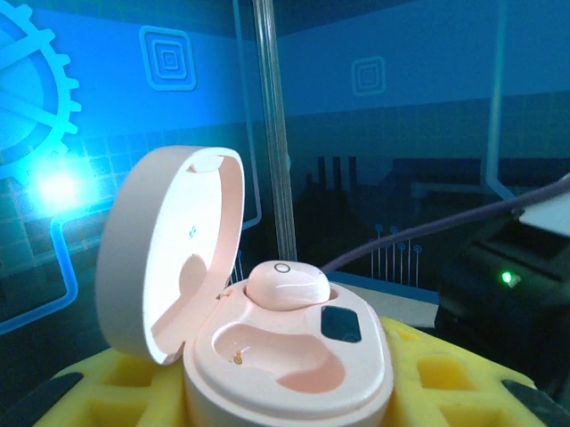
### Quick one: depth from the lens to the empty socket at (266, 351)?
It's roughly 6.6 centimeters from the lens.

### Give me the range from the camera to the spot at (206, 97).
I'd estimate 75.0 centimeters.

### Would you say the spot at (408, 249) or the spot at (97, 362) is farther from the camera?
Farther: the spot at (408, 249)

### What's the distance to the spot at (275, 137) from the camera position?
The depth is 89.7 centimeters.

